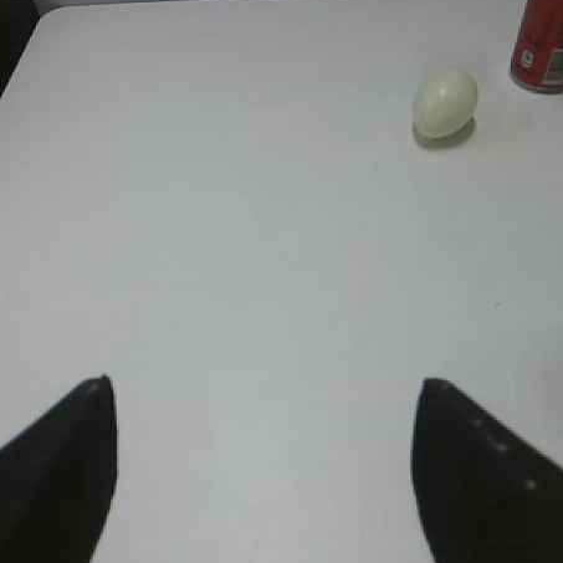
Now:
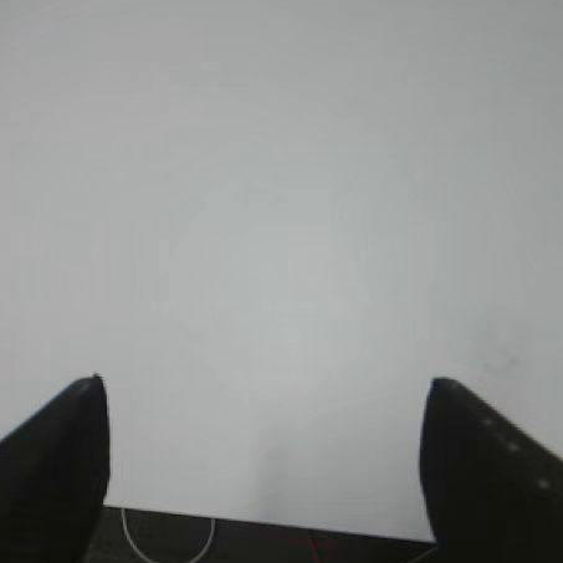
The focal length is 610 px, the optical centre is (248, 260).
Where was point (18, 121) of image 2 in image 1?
[9, 262]
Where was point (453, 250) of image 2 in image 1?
[413, 367]
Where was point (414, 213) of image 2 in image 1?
[375, 334]
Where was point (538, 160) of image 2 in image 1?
[482, 283]
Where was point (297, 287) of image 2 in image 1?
[271, 408]
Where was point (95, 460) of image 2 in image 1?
on the gripper
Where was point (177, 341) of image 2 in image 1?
[156, 467]
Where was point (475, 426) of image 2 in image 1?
on the gripper
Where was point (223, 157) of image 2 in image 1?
[198, 288]
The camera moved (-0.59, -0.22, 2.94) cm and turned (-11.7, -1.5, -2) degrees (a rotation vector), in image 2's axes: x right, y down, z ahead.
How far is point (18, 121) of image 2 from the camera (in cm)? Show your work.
Match in image 1: (9, 262)
Lens distortion: small
With the camera's turn undone = (9, 262) rotated by (11.7, 1.5, 2) degrees = (25, 128)
Shift in x = 25 - 18 = 7 px, too small to triangulate
Estimated depth: about 41.9 cm
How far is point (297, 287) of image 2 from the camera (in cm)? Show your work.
Match in image 1: (271, 408)
Lens distortion: small
With the camera's turn undone = (271, 408) rotated by (11.7, 1.5, 2) degrees = (283, 282)
Shift in x = 283 - 297 = -14 px
Pixels from centre = 283 - 248 = 35 px
Depth = (focal length * move right - pixels from centre * move ahead) / shift = (610 * (-0.59) - 35 * 2.94) / (-14) = (-359.9 - 102.9) / (-14) = -462.8 / (-14) = 33.1 cm
